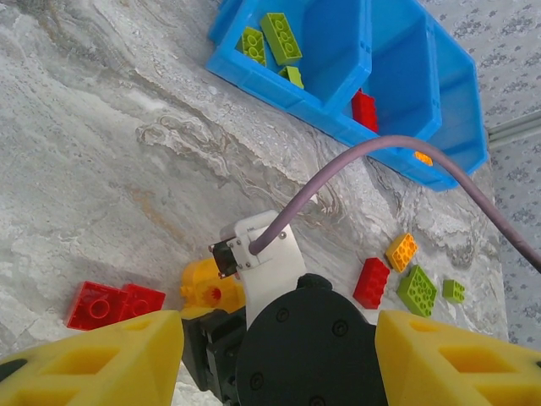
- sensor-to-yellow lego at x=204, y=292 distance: 293 millimeters
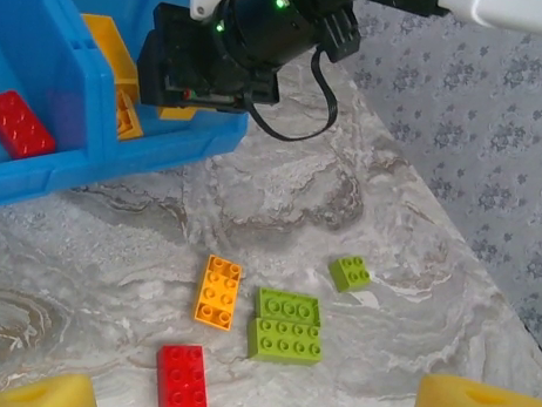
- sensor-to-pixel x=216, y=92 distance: 346 millimeters
